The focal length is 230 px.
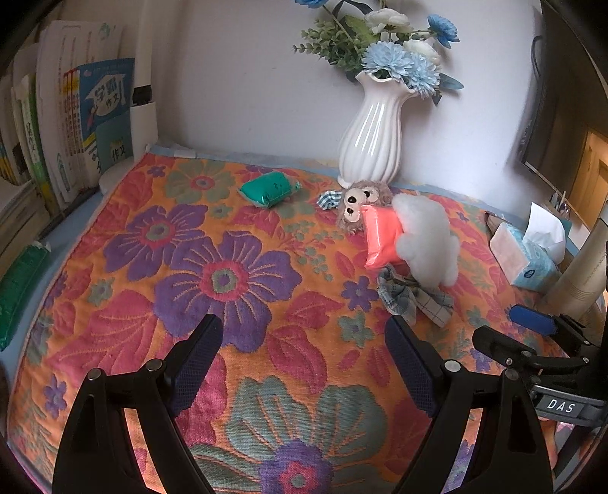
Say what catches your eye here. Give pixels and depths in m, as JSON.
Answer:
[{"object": "coral-pink plastic-wrapped soft pack", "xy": [380, 239], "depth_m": 0.200}, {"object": "green plastic-wrapped soft pack", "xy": [268, 189], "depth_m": 0.234}]

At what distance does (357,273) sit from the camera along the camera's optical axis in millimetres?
203

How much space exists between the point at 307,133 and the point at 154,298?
0.35 m

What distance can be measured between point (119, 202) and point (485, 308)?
1.422 feet

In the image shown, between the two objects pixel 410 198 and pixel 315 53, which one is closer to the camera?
pixel 410 198

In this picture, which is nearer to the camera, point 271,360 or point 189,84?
point 271,360

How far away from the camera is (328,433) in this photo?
103 millimetres

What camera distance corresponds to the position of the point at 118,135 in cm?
28.1

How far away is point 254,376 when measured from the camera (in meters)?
0.12

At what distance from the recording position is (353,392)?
0.409 feet

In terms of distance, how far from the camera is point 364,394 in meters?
0.12

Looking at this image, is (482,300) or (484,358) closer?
(484,358)

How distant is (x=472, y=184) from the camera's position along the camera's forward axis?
438mm

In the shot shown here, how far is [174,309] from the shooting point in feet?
0.48

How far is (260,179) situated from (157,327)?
0.18 metres

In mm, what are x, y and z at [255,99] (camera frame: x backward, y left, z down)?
(-324, 76, -259)

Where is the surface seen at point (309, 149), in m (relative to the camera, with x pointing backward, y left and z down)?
(-0.392, -0.015, -0.188)

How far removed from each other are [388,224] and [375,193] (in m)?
0.04
